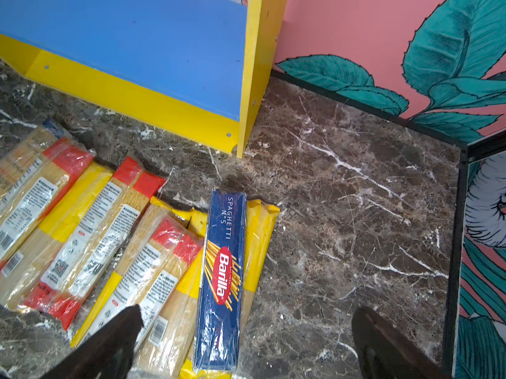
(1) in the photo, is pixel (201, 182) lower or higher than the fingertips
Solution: higher
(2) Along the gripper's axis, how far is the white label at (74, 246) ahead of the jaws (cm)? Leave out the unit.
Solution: 23.0
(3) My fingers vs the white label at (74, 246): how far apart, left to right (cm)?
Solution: left: 30.2
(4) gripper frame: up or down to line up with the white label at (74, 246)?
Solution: down
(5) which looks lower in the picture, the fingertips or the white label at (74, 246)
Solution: the fingertips
